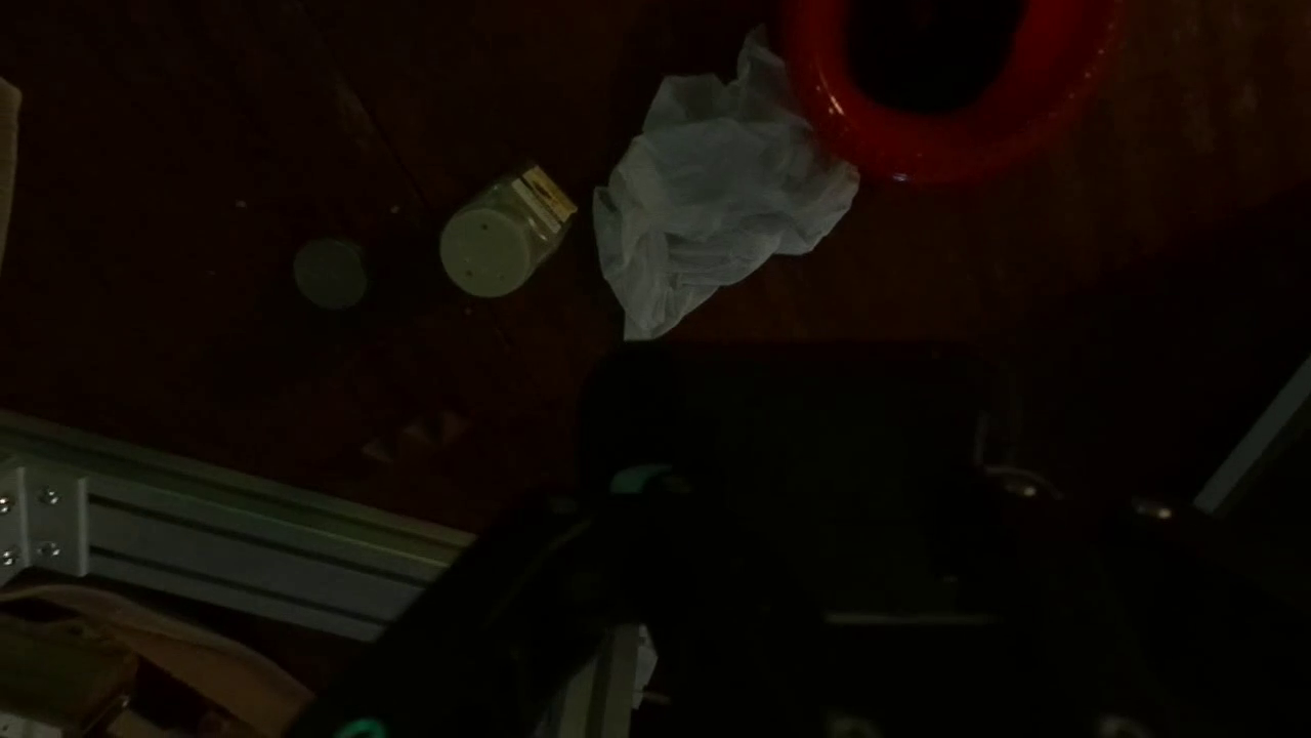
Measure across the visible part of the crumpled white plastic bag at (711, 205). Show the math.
True size ≈ 10.8 cm
Endpoints: (652, 101), (751, 274)
Apparent size = √((751 − 652)² + (274 − 101)²) = 199 px
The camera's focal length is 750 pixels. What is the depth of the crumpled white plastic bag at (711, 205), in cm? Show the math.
Distance = focal length × true size / apparent size = 750 × 10.8 / 199 = 40.7 cm
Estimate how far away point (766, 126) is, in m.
0.392
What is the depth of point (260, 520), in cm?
46.8
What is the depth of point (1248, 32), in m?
0.376
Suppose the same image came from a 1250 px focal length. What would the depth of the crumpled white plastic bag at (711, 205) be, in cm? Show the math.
Distance = focal length × true size / apparent size = 1250 × 10.8 / 199 = 67.8 cm
